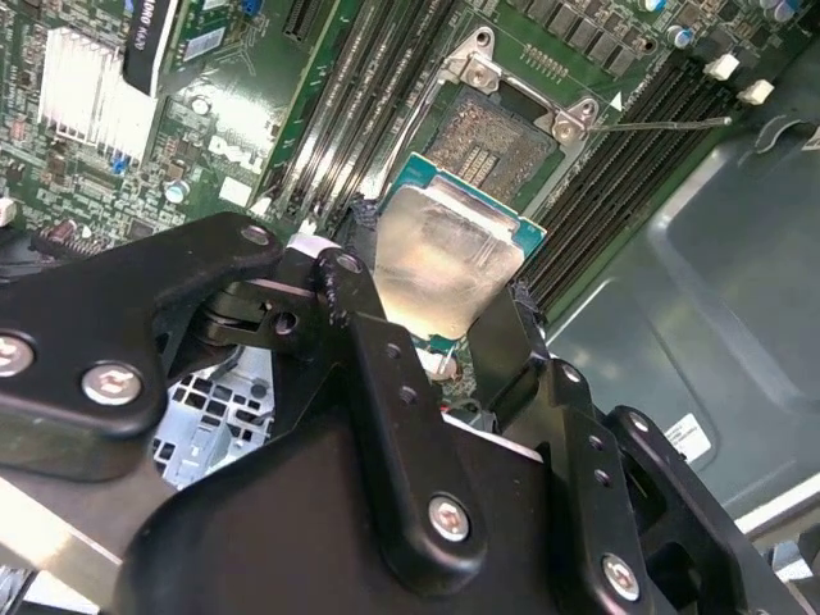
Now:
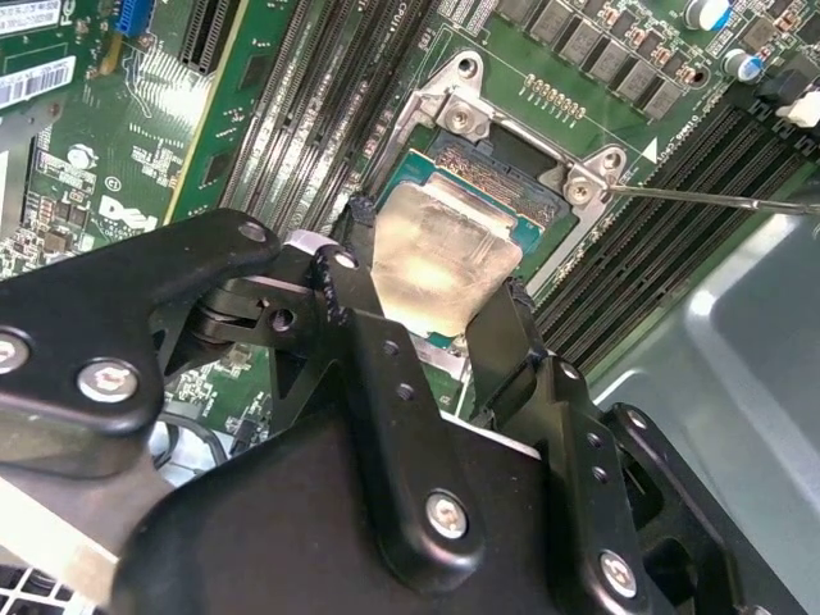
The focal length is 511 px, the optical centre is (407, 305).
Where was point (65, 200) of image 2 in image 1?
[185, 139]
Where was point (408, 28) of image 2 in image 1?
[441, 11]
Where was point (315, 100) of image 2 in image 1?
[374, 63]
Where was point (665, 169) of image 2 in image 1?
[628, 116]
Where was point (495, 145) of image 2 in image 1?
[502, 96]
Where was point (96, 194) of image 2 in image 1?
[208, 134]
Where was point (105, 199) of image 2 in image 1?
[214, 138]
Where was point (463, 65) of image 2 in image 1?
[480, 38]
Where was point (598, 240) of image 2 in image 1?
[580, 172]
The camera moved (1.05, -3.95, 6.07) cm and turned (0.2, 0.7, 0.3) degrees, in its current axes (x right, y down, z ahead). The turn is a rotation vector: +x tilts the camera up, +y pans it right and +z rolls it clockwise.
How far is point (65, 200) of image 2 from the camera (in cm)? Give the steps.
Match in image 1: (185, 139)
Lens distortion: small
Without the rotation = (185, 139) rotated by (-0.2, -0.7, -0.3) degrees = (177, 141)
Parallax in x = 177 - 65 = 112 px
Pixels from centre = 177 - 407 = -230 px
Depth = (focal length * move right - pixels from centre * move ahead) / parallax = (511 * 1.05 - (-230) * 6.07) / 112 = (536.55 - (-1396.1)) / 112 = 1932.65 / 112 = 17.3 cm
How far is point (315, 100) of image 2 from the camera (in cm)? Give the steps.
Match in image 1: (374, 63)
Lens distortion: small
Without the rotation = (374, 63) rotated by (-0.2, -0.7, -0.3) degrees = (367, 65)
Parallax in x = 367 - 315 = 52 px
Pixels from centre = 367 - 407 = -40 px
Depth = (focal length * move right - pixels from centre * move ahead) / parallax = (511 * 1.05 - (-40) * 6.07) / 52 = (536.55 - (-242.8)) / 52 = 779.35 / 52 = 15.0 cm
